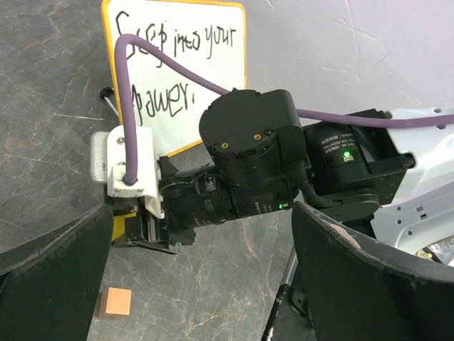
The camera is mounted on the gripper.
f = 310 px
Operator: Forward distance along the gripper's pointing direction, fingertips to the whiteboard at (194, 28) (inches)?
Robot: Close to 14.4 inches.
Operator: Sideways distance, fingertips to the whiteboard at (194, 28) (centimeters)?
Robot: Just about 1.1 centimeters left.
